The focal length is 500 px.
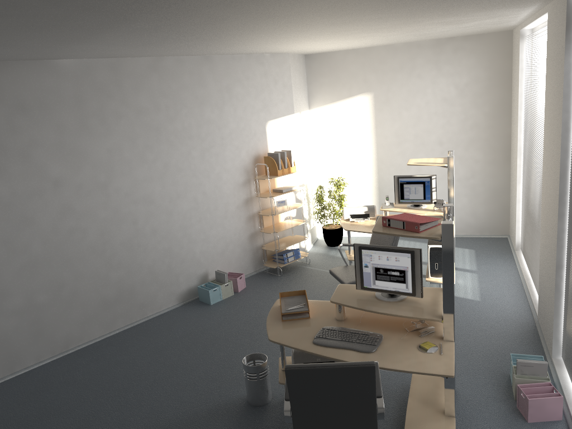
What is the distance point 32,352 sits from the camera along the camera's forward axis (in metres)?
5.03

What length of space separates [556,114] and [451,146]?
3543 millimetres

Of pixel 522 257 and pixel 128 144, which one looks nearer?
pixel 128 144

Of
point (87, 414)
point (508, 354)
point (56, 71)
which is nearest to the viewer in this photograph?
point (87, 414)

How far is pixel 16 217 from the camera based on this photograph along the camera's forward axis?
4.79m

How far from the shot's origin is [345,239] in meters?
8.19

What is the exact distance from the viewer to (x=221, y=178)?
255 inches

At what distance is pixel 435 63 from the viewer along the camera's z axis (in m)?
7.25

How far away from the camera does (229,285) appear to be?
249 inches

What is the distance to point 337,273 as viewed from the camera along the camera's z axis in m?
5.30

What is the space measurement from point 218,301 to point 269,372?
1.85 m

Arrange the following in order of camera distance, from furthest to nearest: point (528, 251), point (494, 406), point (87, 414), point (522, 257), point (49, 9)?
1. point (522, 257)
2. point (528, 251)
3. point (87, 414)
4. point (494, 406)
5. point (49, 9)

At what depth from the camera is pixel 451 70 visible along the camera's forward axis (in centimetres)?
720

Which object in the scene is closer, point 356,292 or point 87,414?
point 356,292

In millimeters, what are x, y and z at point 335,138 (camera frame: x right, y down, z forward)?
(798, -1231, 8000)

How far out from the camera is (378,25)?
4672mm

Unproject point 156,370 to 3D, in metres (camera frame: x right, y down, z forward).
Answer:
(-1.24, 1.50, 4.76)

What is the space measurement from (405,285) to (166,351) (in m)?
2.72

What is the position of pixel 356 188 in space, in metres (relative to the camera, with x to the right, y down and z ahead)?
(1.16, -0.43, 8.11)

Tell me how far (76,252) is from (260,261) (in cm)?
264

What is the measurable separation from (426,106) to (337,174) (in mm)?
1746

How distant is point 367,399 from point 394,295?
1157 millimetres

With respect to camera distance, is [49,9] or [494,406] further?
[494,406]
